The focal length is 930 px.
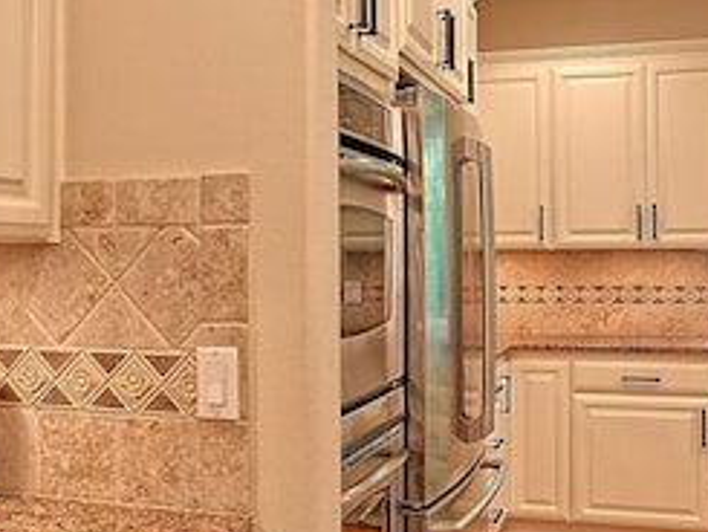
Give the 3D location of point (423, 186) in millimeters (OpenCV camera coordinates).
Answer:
(170, -197, 2307)

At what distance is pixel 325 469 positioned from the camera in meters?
1.53

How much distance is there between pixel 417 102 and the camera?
2307mm

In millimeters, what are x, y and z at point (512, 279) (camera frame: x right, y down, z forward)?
(842, 70, 4975)

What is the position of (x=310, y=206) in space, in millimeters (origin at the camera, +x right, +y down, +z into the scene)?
(-71, -95, 1498)

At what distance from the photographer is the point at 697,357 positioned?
4093 millimetres

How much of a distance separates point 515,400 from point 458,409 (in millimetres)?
1897

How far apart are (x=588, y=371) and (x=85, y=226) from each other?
311 centimetres

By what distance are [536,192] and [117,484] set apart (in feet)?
11.2

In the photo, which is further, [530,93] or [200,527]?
[530,93]

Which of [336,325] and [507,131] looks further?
[507,131]

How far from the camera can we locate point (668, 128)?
4454mm

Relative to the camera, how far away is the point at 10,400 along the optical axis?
64.2 inches

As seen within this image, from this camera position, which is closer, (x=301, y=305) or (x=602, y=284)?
(x=301, y=305)

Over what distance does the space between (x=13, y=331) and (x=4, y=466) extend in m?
0.24

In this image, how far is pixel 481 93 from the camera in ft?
15.4

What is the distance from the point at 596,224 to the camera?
458cm

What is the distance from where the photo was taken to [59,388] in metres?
1.60

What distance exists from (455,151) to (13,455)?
139 cm

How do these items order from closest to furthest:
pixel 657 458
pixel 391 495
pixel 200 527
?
pixel 200 527, pixel 391 495, pixel 657 458

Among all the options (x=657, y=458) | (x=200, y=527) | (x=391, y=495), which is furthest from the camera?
(x=657, y=458)

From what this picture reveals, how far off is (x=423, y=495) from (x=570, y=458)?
2145mm

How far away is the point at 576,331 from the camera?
4885mm
